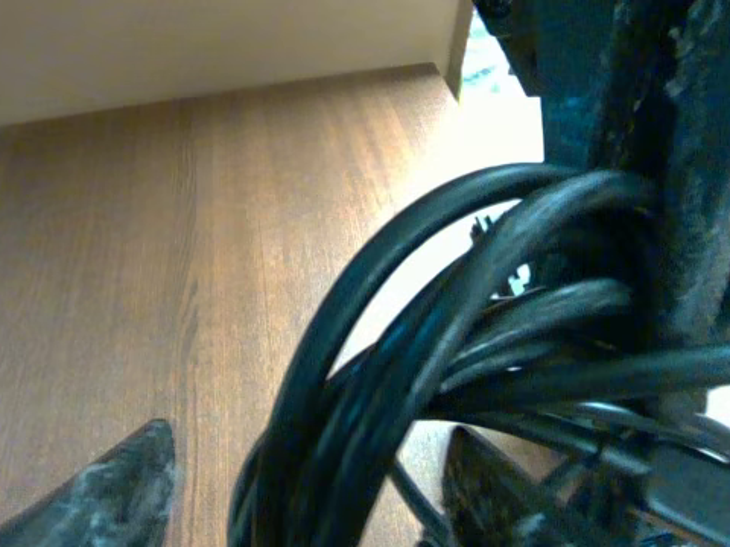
In the actual world, the spot at pixel (536, 181) is how far from the spot at pixel (333, 87)? Tell me briefly.
Answer: Roughly 0.741 metres in a straight line.
please estimate depth for the spot at pixel (123, 322)
Tell me briefly.
Answer: Depth: 0.504 metres.
Work out how far the spot at pixel (473, 301) is from the camera's viewpoint. Tell me briefly.
Answer: Somewhere near 0.070 metres.
Please tell me the depth of the spot at pixel (530, 339) as seen from the camera. Tell me briefly.
Answer: Roughly 0.083 metres.
How far is the spot at pixel (613, 259) away from the spot at pixel (530, 339)? Tell me briefly.
Answer: My estimate is 0.020 metres.
Determine the additional camera distance of the spot at pixel (333, 87) over the spot at pixel (536, 181). Tell me briefly.
Answer: Roughly 0.684 metres farther from the camera.
0.044 metres — is the spot at pixel (654, 60) closer than that to the camera? Return a boolean.
Answer: false
